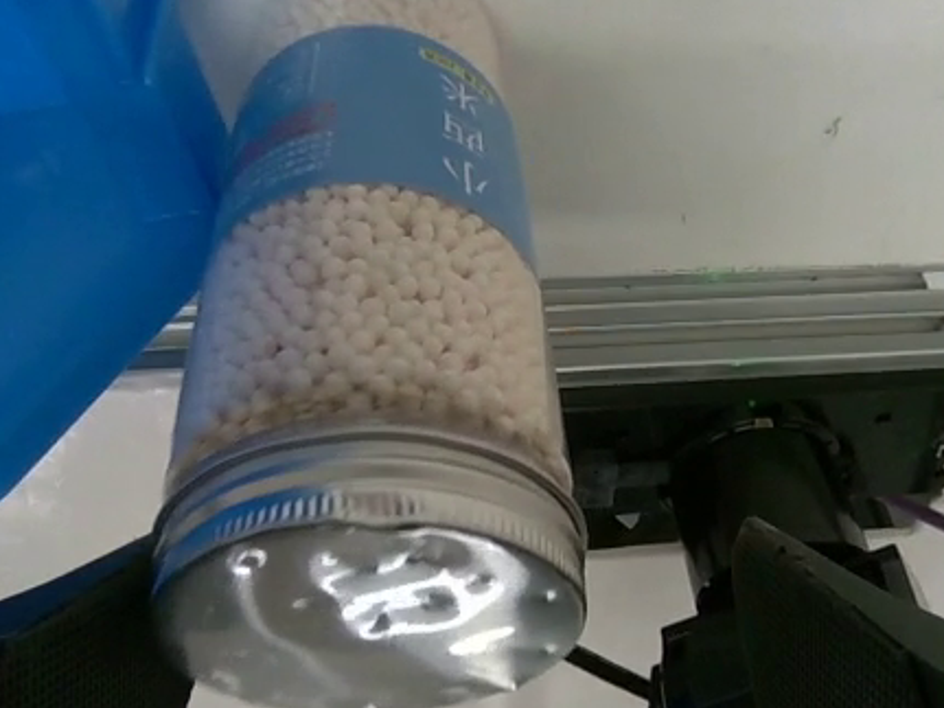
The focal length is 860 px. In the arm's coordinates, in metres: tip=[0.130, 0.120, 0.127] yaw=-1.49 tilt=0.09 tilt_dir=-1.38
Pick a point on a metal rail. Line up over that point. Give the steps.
Metal rail: pixel (864, 318)
Going straight down, the gripper lands at: (452, 154)
Offset right in the picture ≈ 0.141 m
Offset up in the picture ≈ -0.079 m
Picture right, in the arm's axes = (cos(yaw), sin(yaw)) = (cos(-1.49), sin(-1.49)) = (0.081, -0.997)
Picture up, in the arm's axes = (-sin(yaw), cos(yaw)) = (0.997, 0.081)
Move = offset right * picture right + offset up * picture up = 0.141 * (0.081, -0.997) + (-0.079) * (0.997, 0.081) = (-0.067, -0.147) m
Goal = tip + move = (0.130, 0.120) + (-0.067, -0.147) = (0.063, -0.027) m
Length of the move = sqrt((-0.067)^2 + (-0.147)^2) = 0.162 m
Lined up to begin with (within 0.02 m)? 0.162 >= 0.02, so no
